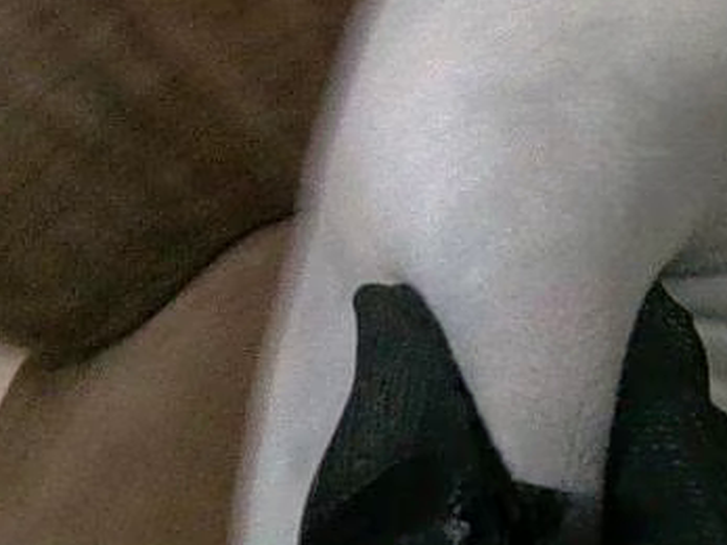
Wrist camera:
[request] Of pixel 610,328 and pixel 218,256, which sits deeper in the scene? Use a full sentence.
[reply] Of pixel 610,328 and pixel 218,256, the camera is farther from pixel 218,256.
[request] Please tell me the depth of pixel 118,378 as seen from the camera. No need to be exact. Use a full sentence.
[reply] The depth of pixel 118,378 is 65 centimeters.
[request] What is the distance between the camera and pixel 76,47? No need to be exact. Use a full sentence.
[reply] The range from the camera to pixel 76,47 is 52 centimeters.
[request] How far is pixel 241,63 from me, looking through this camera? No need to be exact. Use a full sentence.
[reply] In this image, the depth of pixel 241,63 is roughly 51 centimeters.
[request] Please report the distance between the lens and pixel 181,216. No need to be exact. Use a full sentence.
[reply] From where the picture was taken, pixel 181,216 is about 60 centimeters away.
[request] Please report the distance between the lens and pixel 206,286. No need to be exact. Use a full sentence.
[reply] Relative to the camera, pixel 206,286 sits at a depth of 64 centimeters.
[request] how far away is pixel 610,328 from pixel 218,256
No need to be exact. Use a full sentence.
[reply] The Euclidean distance from pixel 218,256 to pixel 610,328 measures 58 centimeters.
